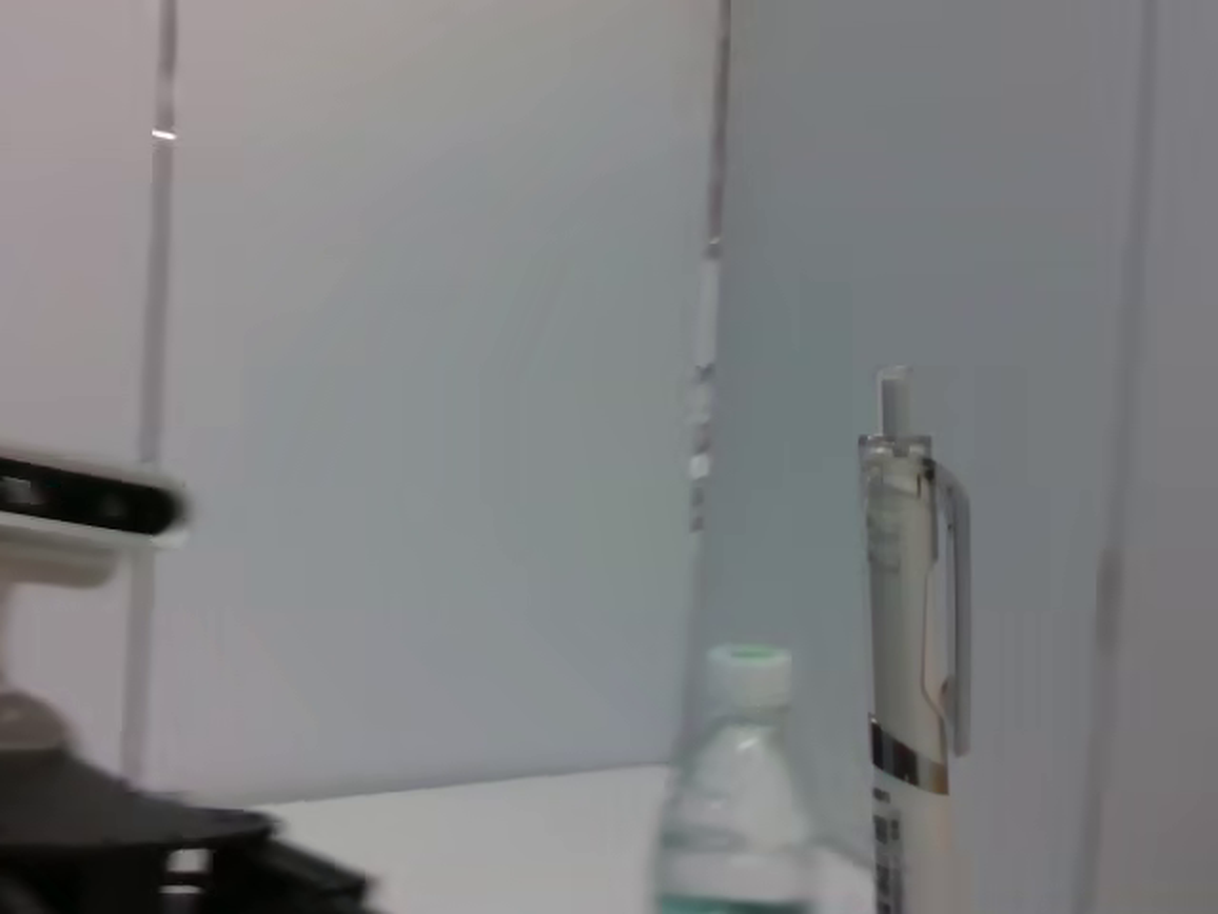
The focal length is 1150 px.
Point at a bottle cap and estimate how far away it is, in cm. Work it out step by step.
Pixel: (750, 675)
Edges: (708, 676), (790, 676)
Size in pixels = 790 - 708 = 82 px
Physical size ≈ 2.9 cm
Distance from the camera = focal length * physical size / size in pixels = 1150 * 2.9 / 82 = 40.7 cm
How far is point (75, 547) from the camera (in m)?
0.321
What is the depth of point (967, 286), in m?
0.648
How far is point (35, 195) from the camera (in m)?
0.717
